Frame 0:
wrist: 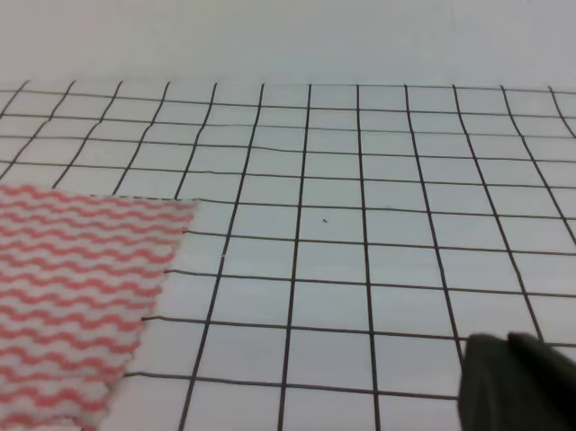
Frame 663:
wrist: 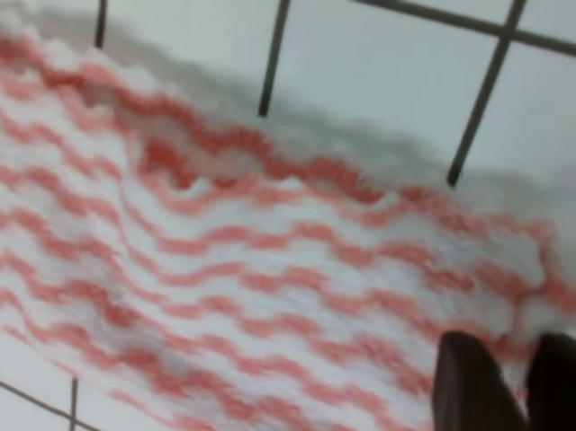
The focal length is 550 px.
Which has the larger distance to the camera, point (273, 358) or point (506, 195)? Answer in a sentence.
I'd go with point (273, 358).
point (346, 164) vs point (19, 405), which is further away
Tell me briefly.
Point (19, 405).
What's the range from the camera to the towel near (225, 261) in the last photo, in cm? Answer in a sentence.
I'd say 15.3 cm.
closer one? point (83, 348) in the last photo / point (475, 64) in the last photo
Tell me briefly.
Point (475, 64) in the last photo.
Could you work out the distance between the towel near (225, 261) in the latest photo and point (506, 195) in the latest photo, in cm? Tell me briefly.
Roughly 7.4 cm.
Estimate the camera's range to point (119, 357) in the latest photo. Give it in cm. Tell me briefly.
Roughly 17.8 cm.
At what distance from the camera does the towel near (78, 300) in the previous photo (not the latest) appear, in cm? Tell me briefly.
About 33.0 cm from the camera.
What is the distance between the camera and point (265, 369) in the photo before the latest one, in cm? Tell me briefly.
Close to 29.1 cm.
